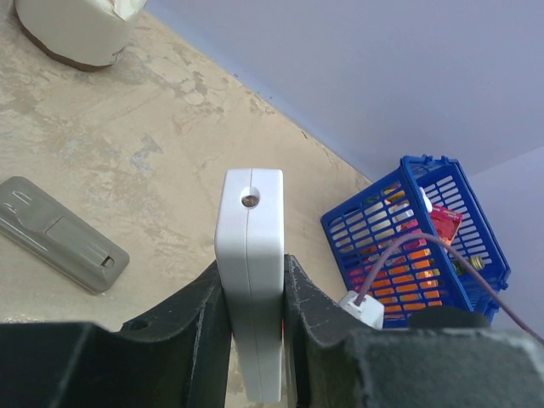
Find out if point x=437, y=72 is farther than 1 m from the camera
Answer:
No.
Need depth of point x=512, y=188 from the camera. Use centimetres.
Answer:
83.8 cm.
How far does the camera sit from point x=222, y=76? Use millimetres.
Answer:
610 mm.
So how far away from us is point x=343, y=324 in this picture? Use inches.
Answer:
2.9 in.
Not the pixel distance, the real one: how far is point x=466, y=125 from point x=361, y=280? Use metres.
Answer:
0.473 m.
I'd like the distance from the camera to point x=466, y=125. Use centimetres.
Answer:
77.9 cm.
